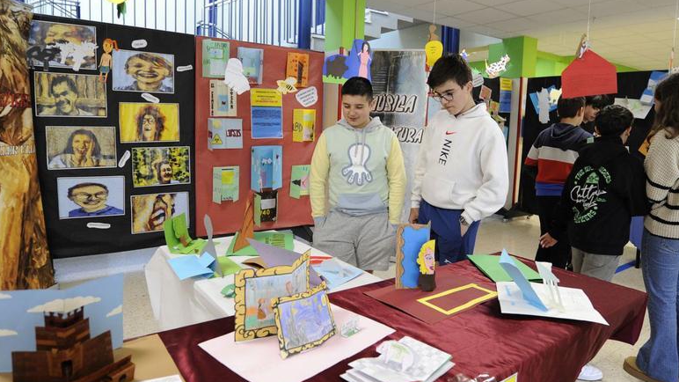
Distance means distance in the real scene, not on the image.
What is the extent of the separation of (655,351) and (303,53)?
3.26 m

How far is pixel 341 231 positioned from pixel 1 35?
2338 mm

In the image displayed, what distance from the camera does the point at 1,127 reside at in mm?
2749

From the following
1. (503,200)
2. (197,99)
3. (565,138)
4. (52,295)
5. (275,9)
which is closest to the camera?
(52,295)

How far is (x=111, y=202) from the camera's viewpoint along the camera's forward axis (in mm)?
3457

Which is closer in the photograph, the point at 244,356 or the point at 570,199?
the point at 244,356

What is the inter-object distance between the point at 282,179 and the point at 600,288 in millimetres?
2974

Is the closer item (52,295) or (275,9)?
(52,295)

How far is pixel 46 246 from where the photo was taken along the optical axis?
3.18 meters

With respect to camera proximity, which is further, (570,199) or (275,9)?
(275,9)

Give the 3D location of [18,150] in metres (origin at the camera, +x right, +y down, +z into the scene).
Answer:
(-2.02, -0.25, 2.89)

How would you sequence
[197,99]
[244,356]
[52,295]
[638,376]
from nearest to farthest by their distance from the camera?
[52,295], [244,356], [638,376], [197,99]

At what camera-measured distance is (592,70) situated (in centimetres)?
228

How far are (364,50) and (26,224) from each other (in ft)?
9.08

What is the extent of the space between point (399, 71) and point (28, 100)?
8.80 feet

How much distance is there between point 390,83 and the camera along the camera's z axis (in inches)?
154

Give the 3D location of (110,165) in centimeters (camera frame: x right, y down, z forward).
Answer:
(-170, -19, 342)

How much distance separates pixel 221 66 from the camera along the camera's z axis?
12.3ft

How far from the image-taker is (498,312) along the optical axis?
52.7 inches

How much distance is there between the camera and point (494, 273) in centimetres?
161

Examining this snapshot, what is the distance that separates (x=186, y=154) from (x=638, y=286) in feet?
12.8

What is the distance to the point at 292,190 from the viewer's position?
4245 millimetres

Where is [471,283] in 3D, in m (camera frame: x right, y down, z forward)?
(0.43, 0.30, 1.53)
